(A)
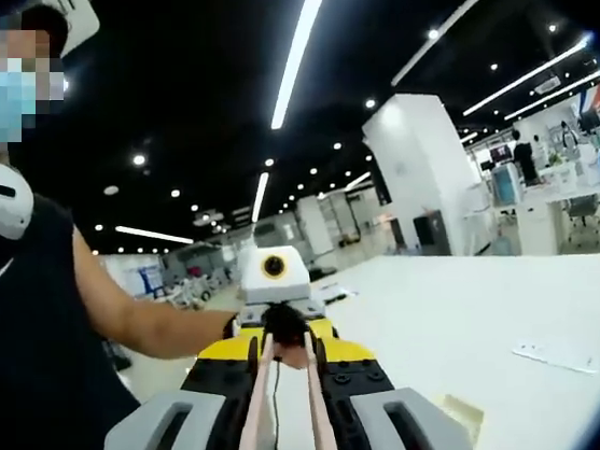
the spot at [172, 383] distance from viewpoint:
200 cm.
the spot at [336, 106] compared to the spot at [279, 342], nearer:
The spot at [279, 342].
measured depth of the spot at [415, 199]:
300 cm.
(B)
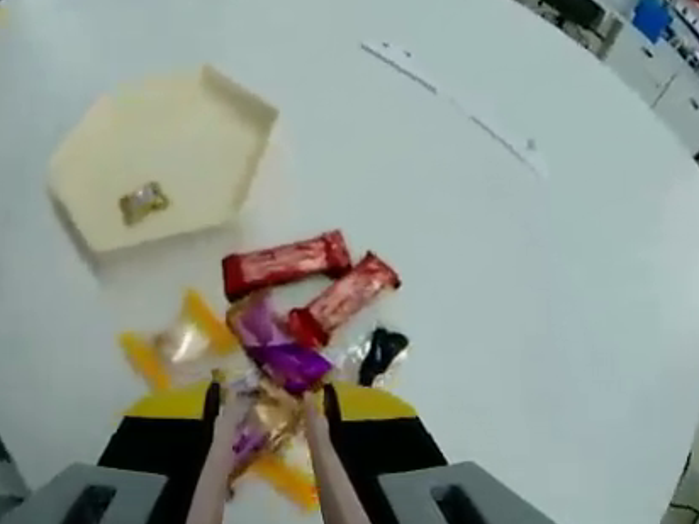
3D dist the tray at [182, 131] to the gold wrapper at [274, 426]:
28 cm.
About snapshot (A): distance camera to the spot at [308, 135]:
368 cm.
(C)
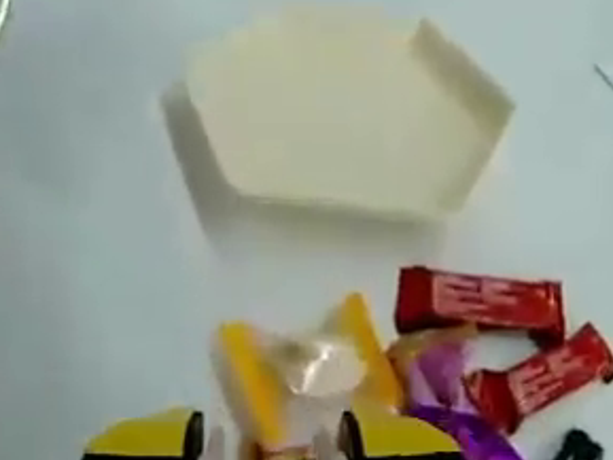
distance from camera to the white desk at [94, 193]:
25 cm.
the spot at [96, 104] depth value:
29 cm.
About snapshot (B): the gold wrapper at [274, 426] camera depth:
21 cm.
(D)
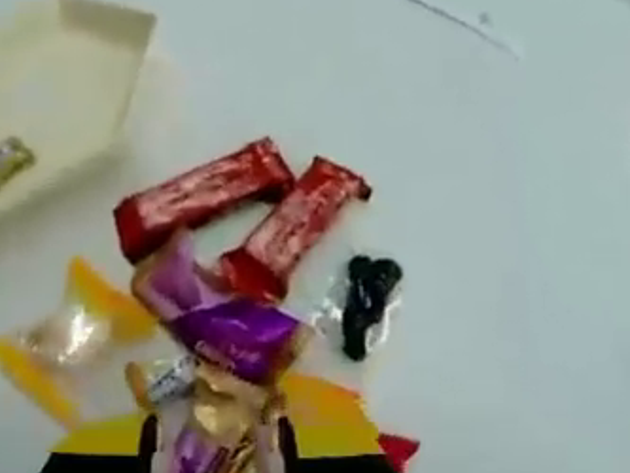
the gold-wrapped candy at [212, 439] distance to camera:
14 cm.
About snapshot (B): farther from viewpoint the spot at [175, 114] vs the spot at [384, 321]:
The spot at [175, 114].
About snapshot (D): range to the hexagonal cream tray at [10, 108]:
21 cm.
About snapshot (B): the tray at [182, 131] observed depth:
30 cm.
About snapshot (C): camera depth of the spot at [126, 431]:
9 cm.
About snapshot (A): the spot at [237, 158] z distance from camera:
367 cm.
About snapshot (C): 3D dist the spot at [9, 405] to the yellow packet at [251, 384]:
12 cm.
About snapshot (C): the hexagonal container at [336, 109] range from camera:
29 cm.
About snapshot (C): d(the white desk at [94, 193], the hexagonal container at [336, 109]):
16 cm.
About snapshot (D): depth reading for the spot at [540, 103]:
29 cm.
